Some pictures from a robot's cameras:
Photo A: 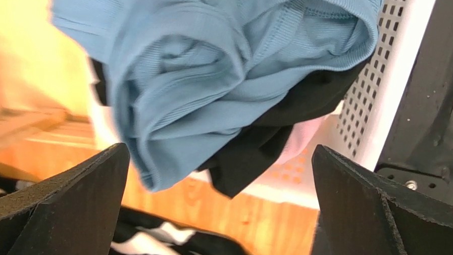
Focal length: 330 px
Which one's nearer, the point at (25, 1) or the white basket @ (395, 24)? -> the white basket @ (395, 24)
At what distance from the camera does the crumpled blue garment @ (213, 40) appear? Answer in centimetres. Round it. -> roughly 19 centimeters
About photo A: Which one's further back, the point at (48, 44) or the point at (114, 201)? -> the point at (48, 44)
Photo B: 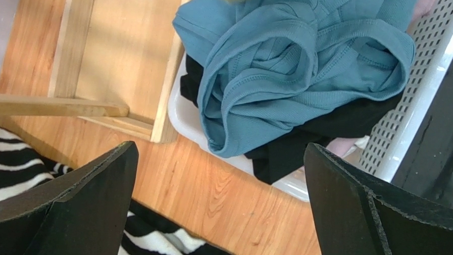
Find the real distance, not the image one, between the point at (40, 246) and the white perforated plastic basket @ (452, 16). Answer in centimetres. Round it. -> roughly 38 centimeters
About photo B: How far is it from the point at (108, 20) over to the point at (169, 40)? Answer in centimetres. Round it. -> roughly 13 centimeters
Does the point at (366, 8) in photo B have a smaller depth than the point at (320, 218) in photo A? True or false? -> true
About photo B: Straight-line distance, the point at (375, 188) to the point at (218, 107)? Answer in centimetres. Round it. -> roughly 28 centimeters
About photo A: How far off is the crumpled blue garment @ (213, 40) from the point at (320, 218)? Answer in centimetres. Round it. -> roughly 31 centimeters
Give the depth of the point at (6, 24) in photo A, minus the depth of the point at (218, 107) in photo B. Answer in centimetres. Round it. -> 8 centimeters
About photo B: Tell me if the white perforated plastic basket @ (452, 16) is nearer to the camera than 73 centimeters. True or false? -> true
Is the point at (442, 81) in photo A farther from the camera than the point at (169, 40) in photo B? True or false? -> false
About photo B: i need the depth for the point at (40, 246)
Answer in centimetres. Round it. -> roughly 7 centimeters
